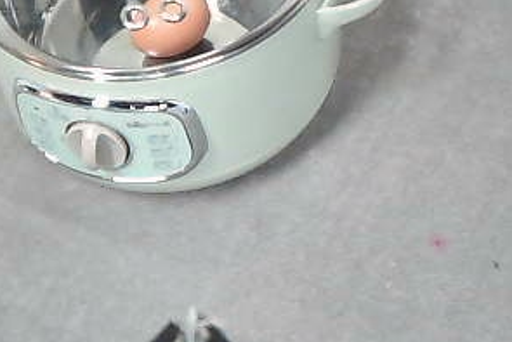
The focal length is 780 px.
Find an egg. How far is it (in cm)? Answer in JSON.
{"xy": [170, 23], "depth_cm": 52.9}
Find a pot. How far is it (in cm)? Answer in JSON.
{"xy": [151, 106], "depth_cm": 44.5}
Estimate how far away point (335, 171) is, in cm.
53.9
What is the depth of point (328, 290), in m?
0.492
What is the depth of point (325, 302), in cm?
48.8
